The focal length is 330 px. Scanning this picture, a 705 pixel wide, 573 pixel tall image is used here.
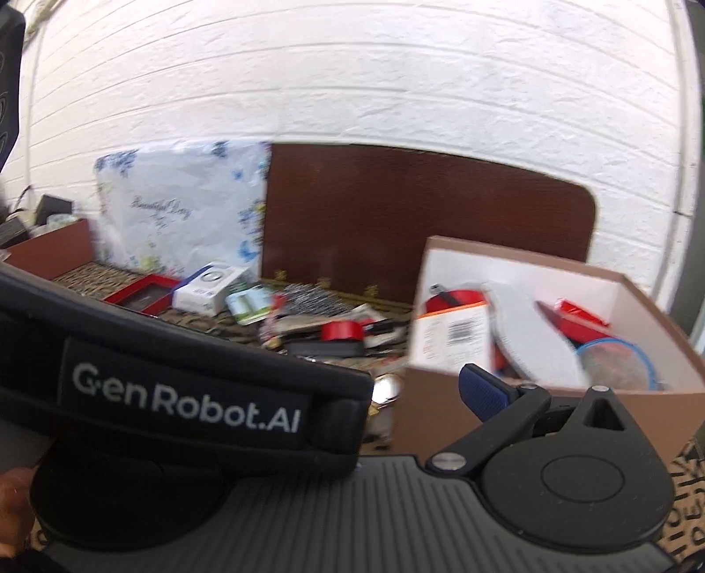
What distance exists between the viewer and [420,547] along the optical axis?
0.116 feet

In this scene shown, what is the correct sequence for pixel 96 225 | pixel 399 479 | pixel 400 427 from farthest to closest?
pixel 96 225, pixel 400 427, pixel 399 479

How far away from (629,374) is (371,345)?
0.28m

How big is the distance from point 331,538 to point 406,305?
449mm

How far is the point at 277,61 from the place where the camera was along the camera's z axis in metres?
0.42

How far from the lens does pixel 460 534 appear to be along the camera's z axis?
0.04m

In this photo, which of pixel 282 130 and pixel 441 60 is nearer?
pixel 441 60

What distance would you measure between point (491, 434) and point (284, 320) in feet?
1.00

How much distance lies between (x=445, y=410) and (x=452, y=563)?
169 millimetres

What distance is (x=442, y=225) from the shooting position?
0.42m

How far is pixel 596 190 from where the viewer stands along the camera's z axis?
384mm

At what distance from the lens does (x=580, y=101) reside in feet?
1.12

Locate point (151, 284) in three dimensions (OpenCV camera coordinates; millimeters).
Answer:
(-358, -8, 502)

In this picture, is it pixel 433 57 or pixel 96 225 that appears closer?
pixel 433 57

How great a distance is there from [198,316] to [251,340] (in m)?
0.10

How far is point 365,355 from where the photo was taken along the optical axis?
32.0 cm

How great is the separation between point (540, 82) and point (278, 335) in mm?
497

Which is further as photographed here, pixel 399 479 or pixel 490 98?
pixel 490 98

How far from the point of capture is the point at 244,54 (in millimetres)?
419

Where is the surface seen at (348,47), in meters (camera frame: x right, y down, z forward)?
(-0.008, -0.356, 0.390)

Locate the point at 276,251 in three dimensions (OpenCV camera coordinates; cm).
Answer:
(-12.0, -5.8, 50.1)

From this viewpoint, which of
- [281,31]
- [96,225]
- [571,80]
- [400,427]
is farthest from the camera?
[96,225]

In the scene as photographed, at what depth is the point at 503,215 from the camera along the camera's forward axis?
0.40 meters
